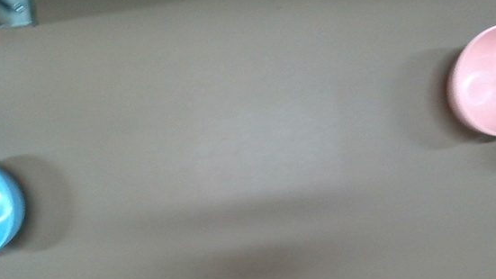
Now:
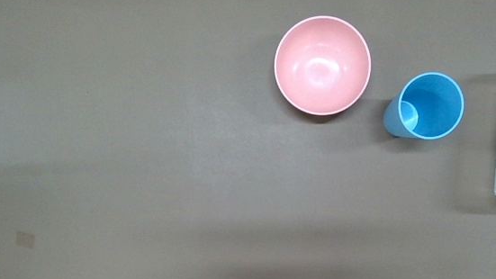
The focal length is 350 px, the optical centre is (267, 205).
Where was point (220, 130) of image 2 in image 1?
[381, 164]
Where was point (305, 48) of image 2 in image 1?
[476, 62]
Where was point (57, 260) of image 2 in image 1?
out of view
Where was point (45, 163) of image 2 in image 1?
[184, 223]
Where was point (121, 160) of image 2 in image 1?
[271, 210]
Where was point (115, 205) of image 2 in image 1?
[269, 261]
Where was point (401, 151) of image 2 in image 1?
out of view
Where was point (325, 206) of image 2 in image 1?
out of view
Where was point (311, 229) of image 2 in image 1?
[487, 261]
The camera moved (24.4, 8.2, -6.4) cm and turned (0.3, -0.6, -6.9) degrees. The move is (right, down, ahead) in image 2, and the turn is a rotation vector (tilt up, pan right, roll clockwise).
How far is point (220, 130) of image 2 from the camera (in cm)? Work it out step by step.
Same point in image 1: (381, 164)
Lens distortion: small
Without the rotation = (381, 164) rotated by (-0.3, 0.6, 6.9) degrees = (389, 180)
Disparity in x = 389 - 220 = 169 px
Pixels from centre = 389 - 267 = 122 px
Depth = (focal length × move right - pixels from centre × move ahead) / disparity = (350 × 24.4 - 122 × (-6.4)) / 169 = (8540 - (-780.8)) / 169 = 9320.8 / 169 = 55.2 cm
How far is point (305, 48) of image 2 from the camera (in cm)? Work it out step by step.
Same point in image 1: (476, 62)
Lens distortion: small
Without the rotation = (476, 62) rotated by (-0.3, 0.6, 6.9) degrees = (496, 90)
Disparity in x = 496 - 305 = 191 px
Pixels from centre = 496 - 267 = 229 px
Depth = (focal length × move right - pixels from centre × move ahead) / disparity = (350 × 24.4 - 229 × (-6.4)) / 191 = (8540 - (-1465.6)) / 191 = 10005.6 / 191 = 52.4 cm
